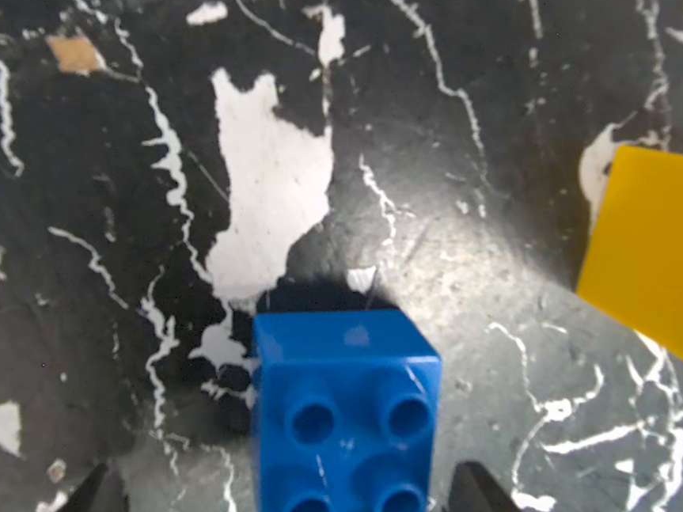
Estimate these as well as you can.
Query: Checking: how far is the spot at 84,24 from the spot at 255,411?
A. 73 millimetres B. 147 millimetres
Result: A
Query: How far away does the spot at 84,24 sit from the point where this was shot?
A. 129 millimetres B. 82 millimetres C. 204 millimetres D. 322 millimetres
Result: B
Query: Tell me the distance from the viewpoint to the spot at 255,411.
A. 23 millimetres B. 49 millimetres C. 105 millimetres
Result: C
